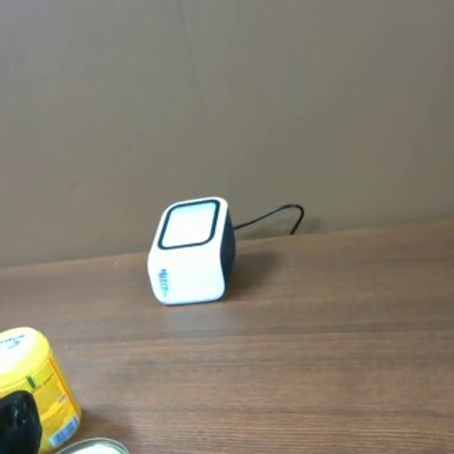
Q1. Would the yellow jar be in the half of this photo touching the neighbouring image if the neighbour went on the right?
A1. No

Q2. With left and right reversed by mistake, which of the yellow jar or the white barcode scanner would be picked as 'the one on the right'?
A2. The yellow jar

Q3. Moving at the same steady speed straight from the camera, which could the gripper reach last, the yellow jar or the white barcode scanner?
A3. The white barcode scanner

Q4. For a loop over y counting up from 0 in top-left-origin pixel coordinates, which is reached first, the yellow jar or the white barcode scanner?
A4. The white barcode scanner

